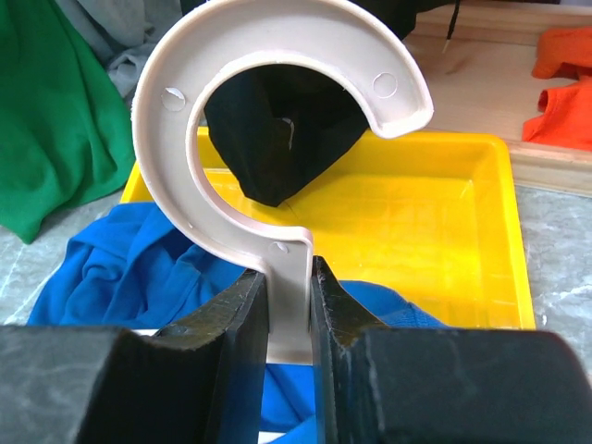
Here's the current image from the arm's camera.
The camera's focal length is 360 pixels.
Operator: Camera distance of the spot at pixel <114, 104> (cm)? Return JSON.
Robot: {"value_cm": 41.7}
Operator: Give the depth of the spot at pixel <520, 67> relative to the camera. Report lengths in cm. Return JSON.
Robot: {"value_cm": 45.9}
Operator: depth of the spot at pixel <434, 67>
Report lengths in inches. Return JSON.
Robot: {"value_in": 18.7}
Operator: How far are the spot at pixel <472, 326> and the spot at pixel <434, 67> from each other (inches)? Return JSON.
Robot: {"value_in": 13.0}
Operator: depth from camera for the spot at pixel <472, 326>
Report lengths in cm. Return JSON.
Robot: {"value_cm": 32.7}
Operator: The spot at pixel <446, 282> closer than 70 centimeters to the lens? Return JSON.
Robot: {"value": true}
